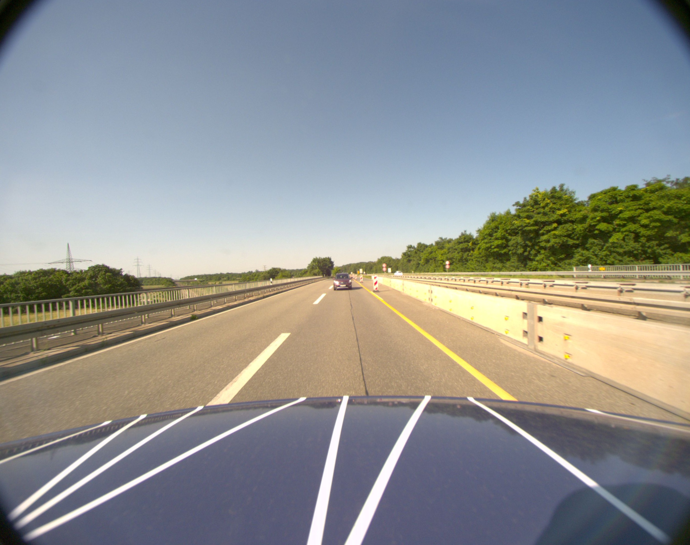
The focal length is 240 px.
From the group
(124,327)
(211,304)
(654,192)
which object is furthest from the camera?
(654,192)

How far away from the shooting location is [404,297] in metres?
15.0

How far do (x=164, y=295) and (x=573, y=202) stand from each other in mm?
39263

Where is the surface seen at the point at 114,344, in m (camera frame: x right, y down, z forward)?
(-5.75, 1.71, 6.01)

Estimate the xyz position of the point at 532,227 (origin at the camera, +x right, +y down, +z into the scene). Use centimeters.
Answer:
(2125, -544, 2761)

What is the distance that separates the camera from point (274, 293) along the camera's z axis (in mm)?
20057

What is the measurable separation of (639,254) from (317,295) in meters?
27.7

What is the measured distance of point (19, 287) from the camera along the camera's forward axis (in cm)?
7271

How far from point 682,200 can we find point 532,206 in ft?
37.5

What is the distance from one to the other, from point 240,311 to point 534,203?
33.5 meters

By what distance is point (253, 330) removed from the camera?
7.45 m

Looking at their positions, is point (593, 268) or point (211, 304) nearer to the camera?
point (211, 304)

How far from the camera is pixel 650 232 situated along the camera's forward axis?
64.9 ft

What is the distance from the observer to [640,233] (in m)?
22.8

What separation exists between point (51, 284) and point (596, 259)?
12673cm

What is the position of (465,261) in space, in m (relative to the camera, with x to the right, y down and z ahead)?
(22.69, -2.52, 45.95)

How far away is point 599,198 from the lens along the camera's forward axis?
22906 mm

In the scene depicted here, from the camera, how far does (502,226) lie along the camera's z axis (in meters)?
33.5

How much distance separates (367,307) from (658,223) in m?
25.7

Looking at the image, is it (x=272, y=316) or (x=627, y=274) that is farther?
(x=627, y=274)

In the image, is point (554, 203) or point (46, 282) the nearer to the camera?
point (554, 203)

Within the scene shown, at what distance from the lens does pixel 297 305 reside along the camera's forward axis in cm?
1303

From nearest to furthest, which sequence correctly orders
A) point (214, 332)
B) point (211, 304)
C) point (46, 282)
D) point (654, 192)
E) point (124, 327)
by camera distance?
1. point (214, 332)
2. point (124, 327)
3. point (211, 304)
4. point (654, 192)
5. point (46, 282)
